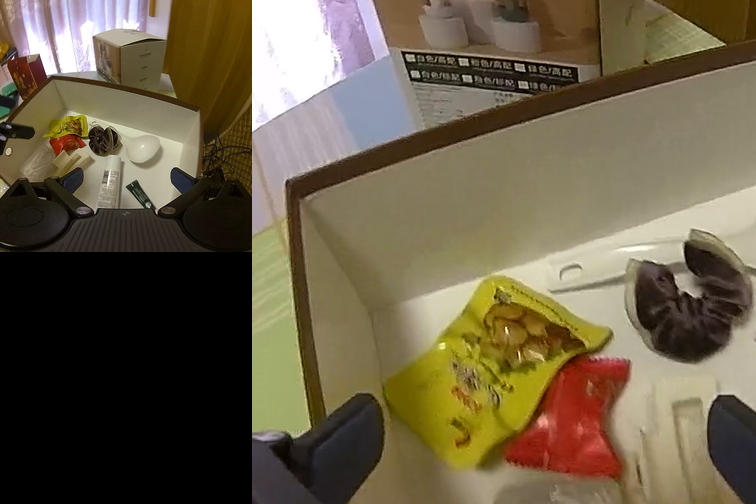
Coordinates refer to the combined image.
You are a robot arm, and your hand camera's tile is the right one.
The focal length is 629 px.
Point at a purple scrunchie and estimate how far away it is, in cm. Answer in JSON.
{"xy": [690, 306], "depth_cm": 30.8}
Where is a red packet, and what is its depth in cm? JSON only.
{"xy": [573, 424], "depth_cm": 27.8}
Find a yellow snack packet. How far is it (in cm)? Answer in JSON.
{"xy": [502, 365], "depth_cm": 31.3}
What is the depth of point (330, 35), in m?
1.345
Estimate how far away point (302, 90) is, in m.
1.402
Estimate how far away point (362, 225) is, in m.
0.299
